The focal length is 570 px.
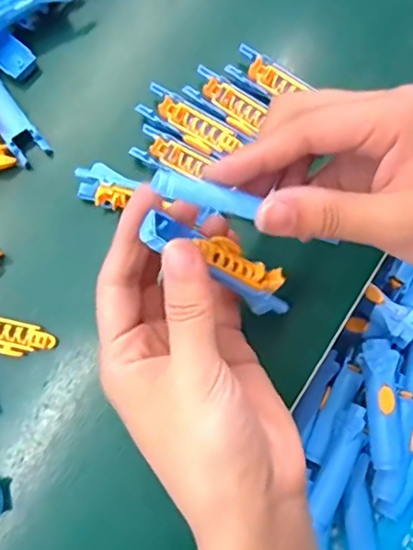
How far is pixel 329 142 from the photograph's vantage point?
0.211 m

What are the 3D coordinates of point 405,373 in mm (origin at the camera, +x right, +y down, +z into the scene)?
(132, 66, 378)

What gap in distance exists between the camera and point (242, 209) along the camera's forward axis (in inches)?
8.62

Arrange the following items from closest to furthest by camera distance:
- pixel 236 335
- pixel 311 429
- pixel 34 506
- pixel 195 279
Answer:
pixel 195 279, pixel 236 335, pixel 34 506, pixel 311 429

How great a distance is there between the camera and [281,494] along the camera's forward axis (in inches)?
8.66

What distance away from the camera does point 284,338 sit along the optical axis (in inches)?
12.74

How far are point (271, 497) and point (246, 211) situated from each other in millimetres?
108

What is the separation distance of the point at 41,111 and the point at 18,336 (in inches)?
5.18

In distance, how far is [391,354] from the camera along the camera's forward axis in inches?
14.02

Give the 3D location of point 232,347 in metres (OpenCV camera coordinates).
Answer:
(0.012, 0.032, 0.257)

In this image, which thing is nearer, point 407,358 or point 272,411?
point 272,411

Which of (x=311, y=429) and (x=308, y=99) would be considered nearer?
(x=308, y=99)

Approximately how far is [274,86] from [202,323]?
0.158 m

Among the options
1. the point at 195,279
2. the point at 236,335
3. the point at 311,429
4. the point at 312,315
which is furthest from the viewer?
the point at 311,429

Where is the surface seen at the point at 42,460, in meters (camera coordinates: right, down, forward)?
(-0.082, 0.093, 0.293)

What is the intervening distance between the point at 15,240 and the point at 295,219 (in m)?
0.178

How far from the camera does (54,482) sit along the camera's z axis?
294 mm

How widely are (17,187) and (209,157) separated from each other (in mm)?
112

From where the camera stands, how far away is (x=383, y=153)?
21.4cm

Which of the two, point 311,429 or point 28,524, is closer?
point 28,524

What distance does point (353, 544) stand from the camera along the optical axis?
376 millimetres

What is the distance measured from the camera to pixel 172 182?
214 mm

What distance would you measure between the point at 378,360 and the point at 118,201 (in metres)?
0.186
